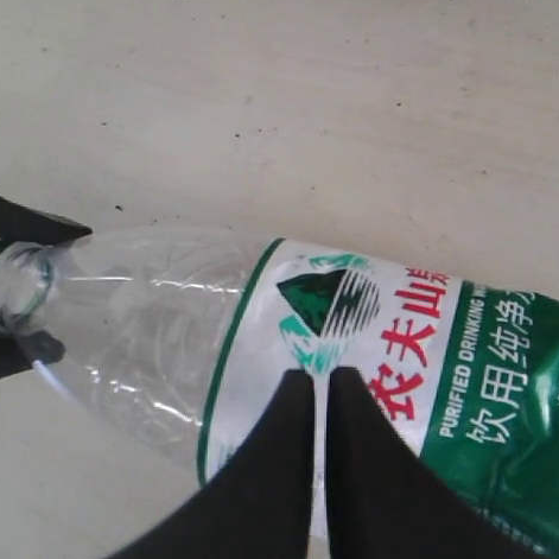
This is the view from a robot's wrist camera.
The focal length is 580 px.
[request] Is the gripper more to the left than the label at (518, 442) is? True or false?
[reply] true
